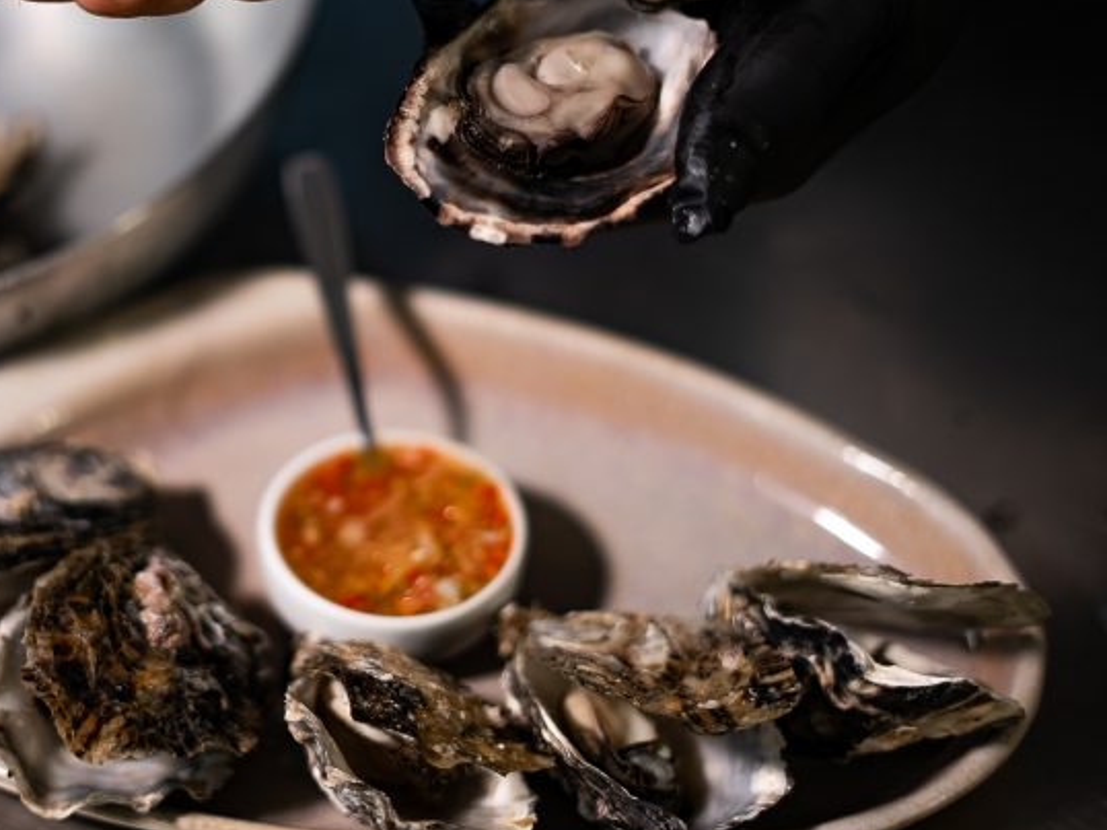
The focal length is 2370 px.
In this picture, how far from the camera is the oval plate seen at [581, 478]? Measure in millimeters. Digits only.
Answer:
663
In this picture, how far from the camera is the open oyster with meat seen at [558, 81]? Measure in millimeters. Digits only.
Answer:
546
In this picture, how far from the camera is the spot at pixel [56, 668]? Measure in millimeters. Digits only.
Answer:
550
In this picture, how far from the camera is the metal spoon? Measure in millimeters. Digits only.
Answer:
679
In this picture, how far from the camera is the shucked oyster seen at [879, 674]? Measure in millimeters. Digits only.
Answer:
546
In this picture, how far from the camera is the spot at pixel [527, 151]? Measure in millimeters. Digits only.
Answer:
535
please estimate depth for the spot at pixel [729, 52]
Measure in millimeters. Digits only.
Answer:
542
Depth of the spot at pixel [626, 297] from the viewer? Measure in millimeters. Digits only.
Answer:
741
